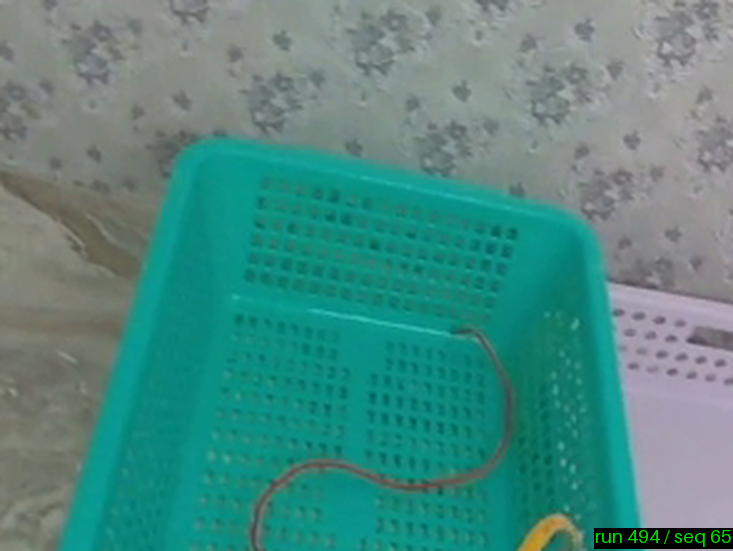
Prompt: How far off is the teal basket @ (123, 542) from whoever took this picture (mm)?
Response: 452

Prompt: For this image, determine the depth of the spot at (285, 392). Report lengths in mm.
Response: 612

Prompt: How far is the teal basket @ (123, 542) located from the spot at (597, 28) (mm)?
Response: 391

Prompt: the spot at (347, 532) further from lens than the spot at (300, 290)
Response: No.

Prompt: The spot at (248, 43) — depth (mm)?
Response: 633

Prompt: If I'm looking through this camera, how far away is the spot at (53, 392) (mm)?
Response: 586

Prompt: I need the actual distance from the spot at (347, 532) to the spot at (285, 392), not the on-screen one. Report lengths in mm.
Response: 103

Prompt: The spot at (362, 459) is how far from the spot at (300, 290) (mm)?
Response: 130

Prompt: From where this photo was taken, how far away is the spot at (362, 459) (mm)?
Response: 587

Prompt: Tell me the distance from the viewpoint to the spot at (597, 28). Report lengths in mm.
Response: 586

